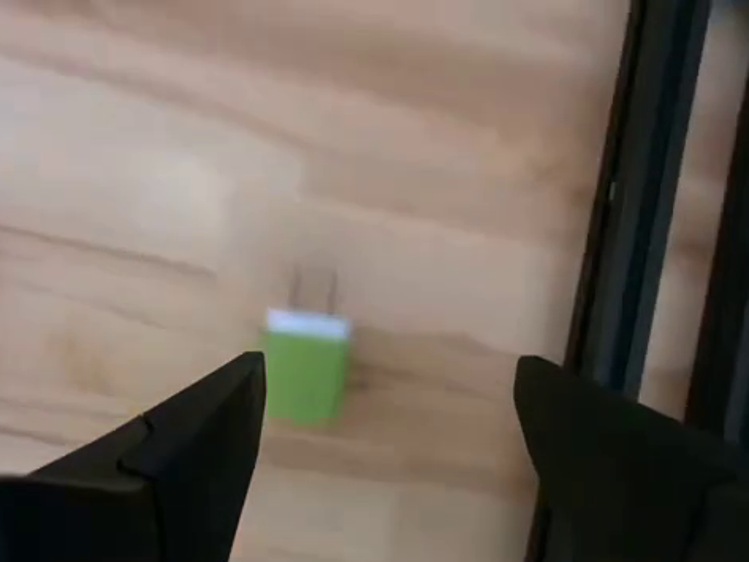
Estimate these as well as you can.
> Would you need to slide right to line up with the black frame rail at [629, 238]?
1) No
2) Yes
2
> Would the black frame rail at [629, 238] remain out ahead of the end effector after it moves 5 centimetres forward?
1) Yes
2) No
1
